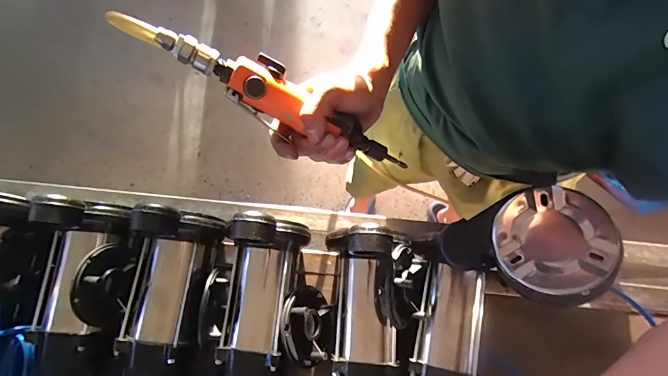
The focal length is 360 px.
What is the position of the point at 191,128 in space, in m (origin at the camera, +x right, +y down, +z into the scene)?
(-0.623, -0.259, 1.585)

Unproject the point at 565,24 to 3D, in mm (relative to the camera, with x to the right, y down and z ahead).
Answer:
(171, -120, 267)

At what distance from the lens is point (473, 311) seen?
0.492m

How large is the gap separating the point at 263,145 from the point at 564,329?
132.2cm

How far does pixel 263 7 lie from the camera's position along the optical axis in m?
1.904

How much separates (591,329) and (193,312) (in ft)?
1.934

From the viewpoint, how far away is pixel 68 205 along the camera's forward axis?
45.3cm

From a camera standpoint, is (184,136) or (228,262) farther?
(184,136)

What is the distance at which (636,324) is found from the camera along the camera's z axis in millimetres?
582

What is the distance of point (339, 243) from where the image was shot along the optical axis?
0.501 metres

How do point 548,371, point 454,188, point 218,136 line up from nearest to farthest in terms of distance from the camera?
point 548,371 → point 454,188 → point 218,136

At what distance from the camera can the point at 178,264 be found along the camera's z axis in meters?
0.508

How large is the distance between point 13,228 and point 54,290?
4.17 inches

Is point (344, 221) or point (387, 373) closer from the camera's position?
point (387, 373)

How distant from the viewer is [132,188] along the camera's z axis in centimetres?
149.3

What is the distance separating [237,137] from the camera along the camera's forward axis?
150.5cm

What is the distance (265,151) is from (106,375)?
1218 mm

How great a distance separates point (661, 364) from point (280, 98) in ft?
1.248

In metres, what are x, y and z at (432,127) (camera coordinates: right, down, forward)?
(0.147, -0.089, 0.541)

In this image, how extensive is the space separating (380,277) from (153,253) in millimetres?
320

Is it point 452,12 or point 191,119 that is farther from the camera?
point 191,119

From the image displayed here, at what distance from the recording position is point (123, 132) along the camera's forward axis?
1.398m

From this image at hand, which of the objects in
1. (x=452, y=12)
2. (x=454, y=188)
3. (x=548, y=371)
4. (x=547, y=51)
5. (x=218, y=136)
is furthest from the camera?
(x=218, y=136)
